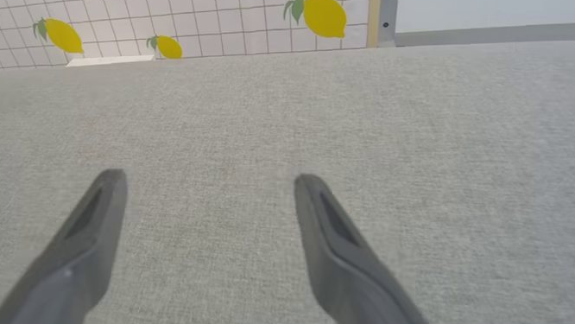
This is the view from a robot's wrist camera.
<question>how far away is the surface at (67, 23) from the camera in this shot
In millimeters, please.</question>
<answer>882 millimeters</answer>
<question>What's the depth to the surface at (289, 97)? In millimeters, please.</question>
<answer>316 millimeters</answer>
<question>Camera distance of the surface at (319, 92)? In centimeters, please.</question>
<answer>32.1 centimeters</answer>
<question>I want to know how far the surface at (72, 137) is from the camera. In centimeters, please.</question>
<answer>28.6 centimeters</answer>
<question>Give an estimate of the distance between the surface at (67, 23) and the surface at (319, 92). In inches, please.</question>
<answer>31.7 inches</answer>
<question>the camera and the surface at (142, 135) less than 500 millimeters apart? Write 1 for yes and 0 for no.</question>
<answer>1</answer>
